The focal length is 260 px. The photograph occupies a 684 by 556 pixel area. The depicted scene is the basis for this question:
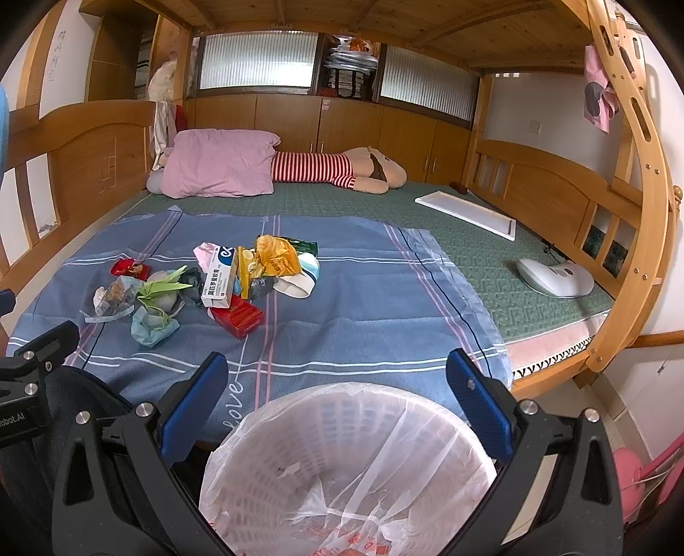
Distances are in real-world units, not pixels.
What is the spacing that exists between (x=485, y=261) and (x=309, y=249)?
1.765ft

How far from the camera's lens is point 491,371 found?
1.223 ft

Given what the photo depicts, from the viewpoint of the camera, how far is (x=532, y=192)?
1056 millimetres

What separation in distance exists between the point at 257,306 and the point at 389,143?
56.91 inches

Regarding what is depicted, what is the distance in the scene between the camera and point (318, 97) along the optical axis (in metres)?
1.270

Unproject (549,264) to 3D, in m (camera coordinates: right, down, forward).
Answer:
(0.837, -0.057, 0.795)

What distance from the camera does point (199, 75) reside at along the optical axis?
3.573 feet

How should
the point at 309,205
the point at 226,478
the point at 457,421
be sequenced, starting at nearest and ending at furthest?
the point at 226,478 → the point at 457,421 → the point at 309,205

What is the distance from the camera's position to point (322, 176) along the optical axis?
1187 mm

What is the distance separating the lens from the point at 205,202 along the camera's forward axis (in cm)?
86.9

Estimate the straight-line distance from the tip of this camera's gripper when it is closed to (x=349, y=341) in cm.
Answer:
27.2

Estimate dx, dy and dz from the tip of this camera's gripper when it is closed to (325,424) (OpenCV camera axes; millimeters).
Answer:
(-16, 140, 156)

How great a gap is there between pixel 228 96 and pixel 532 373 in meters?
1.793

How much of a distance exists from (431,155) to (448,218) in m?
0.791

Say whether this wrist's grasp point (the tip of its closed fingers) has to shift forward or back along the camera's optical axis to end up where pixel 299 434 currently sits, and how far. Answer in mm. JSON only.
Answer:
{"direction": "forward", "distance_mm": 144}

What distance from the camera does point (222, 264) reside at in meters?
0.425

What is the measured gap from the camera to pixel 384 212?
95.7 cm

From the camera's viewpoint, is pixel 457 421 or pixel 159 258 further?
pixel 159 258

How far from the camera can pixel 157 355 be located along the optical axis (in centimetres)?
30.0

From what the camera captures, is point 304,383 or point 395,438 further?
point 304,383

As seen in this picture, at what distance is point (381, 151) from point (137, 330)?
1.589 m

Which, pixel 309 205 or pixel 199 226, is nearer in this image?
pixel 199 226

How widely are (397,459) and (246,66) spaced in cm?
184.8

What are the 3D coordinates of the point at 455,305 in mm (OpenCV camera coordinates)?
(240, 55, 505)

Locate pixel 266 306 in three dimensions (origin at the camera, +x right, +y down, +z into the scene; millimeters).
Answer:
(-125, 49, 442)

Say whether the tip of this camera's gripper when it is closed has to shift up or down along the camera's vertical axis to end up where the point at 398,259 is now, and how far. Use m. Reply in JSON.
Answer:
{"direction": "up", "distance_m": 0.083}

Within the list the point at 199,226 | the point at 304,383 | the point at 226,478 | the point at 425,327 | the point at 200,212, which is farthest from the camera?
the point at 200,212
